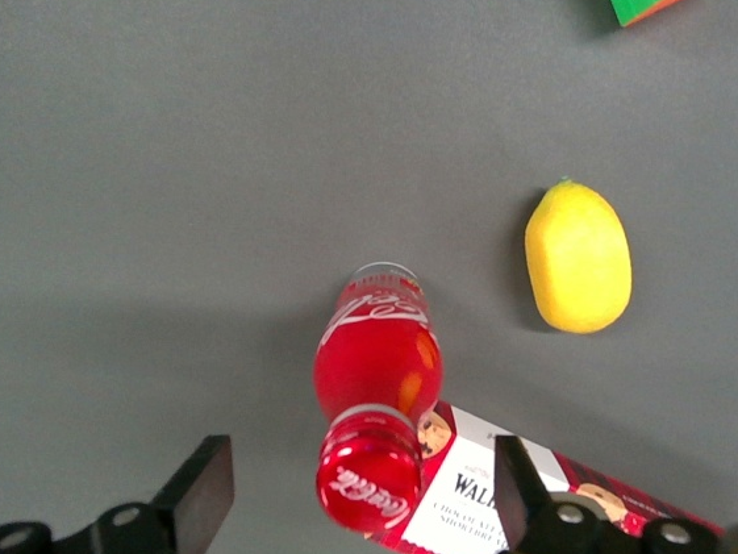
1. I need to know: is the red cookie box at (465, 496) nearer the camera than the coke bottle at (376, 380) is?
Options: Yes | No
No
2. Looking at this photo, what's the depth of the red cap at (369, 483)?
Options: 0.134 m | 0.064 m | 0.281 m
0.134 m
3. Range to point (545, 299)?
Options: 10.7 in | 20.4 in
10.7 in
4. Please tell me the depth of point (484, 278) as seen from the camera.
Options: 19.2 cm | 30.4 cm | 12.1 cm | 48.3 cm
30.4 cm
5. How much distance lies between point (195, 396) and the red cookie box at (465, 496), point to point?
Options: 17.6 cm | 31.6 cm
17.6 cm
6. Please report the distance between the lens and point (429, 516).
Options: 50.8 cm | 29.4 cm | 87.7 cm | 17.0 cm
29.4 cm
